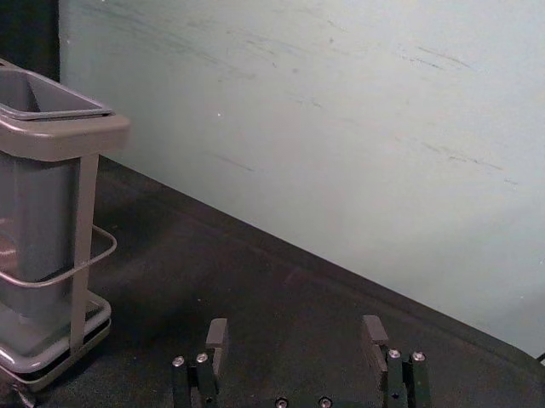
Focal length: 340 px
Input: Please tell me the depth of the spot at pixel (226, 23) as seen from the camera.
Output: 25.8 inches
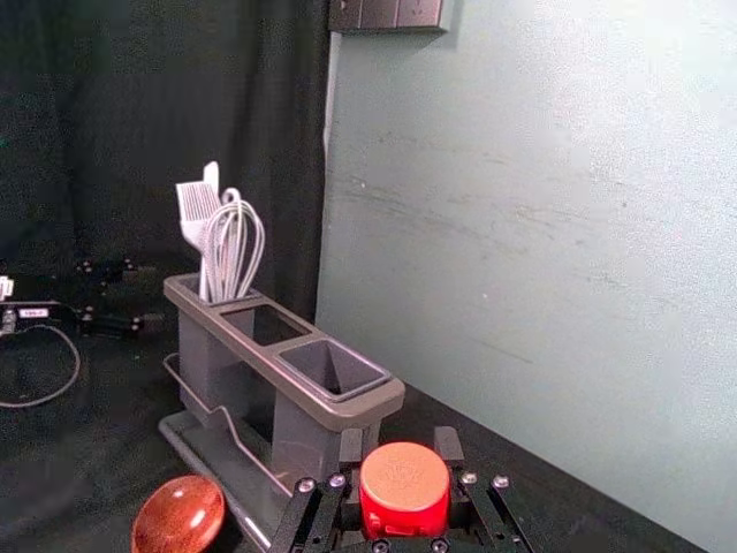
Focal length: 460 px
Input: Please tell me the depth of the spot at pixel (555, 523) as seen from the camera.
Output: 15.9 inches
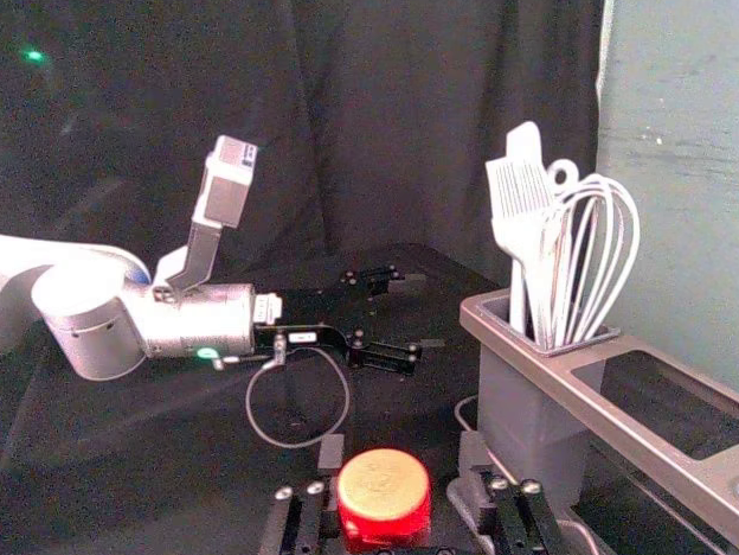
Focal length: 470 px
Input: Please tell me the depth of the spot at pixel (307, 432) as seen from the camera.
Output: 16.1 inches
